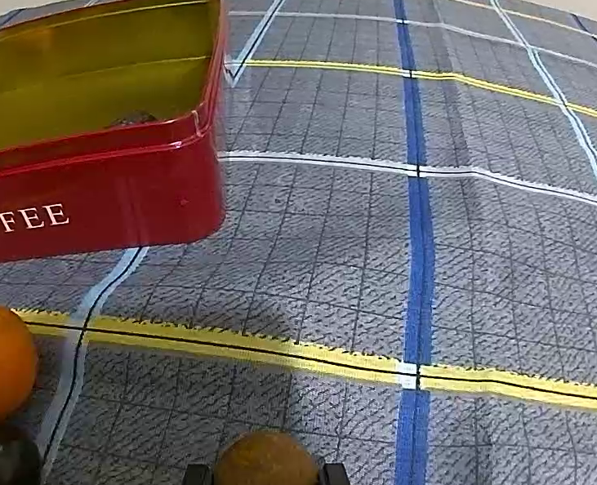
From the lens, the point at <413, 135> is about 24.4 centimeters away.
The point at <585, 304> appears at a camera distance of 16.7 centimeters.
The camera sees the point at <358, 292> at a depth of 16.8 centimeters.
From the viewpoint of this photo, the point at <238, 202> is 20.4 centimeters away.
As far as I can tell, the point at <117, 242> is 18.3 centimeters from the camera.
